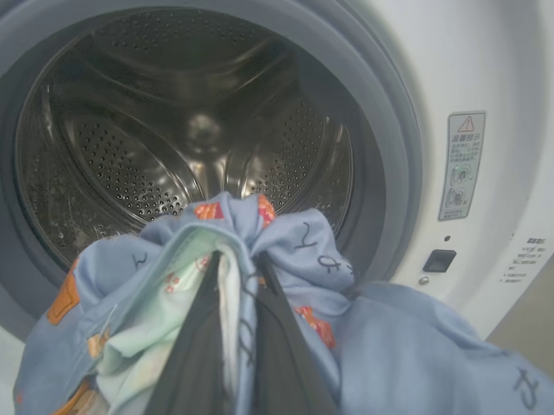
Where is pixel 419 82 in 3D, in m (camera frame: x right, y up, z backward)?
(0.077, 0.068, -0.156)

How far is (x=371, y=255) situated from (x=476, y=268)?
87 mm

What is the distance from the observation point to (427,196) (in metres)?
0.198

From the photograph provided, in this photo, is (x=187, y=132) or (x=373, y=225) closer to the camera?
(x=373, y=225)

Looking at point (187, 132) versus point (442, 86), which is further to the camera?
point (187, 132)

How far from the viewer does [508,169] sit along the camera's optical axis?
0.191 meters

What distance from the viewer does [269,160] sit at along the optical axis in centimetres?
51.3

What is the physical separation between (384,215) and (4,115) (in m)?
0.242

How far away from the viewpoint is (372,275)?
22.4cm

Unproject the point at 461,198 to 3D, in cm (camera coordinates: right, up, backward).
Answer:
(12.8, 0.6, -20.4)

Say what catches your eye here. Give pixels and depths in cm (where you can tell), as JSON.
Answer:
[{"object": "perforated steel drum", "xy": [138, 144], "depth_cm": 43.6}, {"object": "clothes", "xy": [299, 242]}]

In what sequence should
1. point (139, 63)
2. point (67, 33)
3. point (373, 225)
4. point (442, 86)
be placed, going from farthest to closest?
point (139, 63), point (373, 225), point (442, 86), point (67, 33)

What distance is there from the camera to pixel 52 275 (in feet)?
0.709

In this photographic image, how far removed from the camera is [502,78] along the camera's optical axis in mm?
161

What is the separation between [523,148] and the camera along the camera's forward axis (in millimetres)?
180

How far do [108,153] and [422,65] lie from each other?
0.447 metres

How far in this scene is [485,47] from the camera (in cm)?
15.0

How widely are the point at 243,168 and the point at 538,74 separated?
408 mm
